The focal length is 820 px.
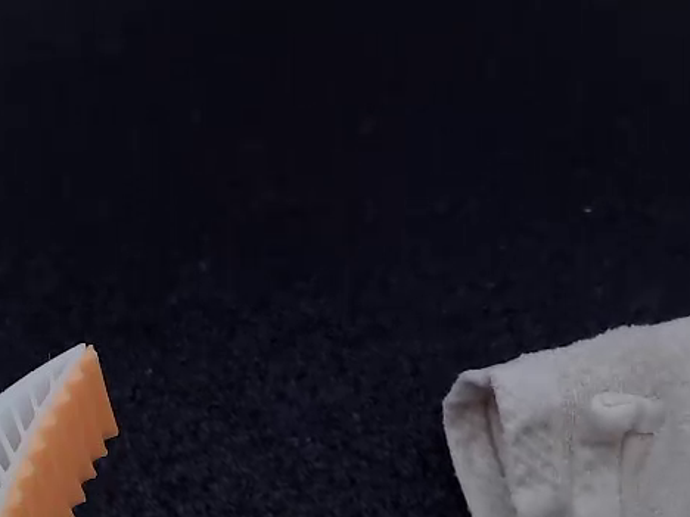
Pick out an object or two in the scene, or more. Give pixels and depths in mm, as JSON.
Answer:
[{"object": "towel", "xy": [611, 435], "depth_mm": 195}]

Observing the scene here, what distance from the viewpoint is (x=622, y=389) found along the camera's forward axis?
0.21m

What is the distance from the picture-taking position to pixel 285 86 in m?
0.36

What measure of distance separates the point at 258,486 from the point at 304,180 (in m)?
0.13

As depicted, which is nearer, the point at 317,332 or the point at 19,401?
the point at 19,401

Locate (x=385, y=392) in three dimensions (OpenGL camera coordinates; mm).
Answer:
(12, -41, -249)

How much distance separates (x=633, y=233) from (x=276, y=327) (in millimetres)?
139

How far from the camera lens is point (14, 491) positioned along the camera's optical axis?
3.35 inches

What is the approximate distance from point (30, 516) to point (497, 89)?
0.31 metres

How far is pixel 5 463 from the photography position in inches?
3.60

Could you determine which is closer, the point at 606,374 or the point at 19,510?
the point at 19,510

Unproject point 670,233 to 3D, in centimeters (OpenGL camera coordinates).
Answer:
(12.5, 0.9, -29.5)

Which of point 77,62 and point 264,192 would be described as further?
point 77,62

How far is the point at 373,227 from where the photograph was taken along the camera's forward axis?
0.976 ft

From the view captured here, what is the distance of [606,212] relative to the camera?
11.89 inches

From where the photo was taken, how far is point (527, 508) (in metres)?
0.20

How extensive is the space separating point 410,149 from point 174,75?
120mm

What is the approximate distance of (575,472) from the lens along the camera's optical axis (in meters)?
0.20
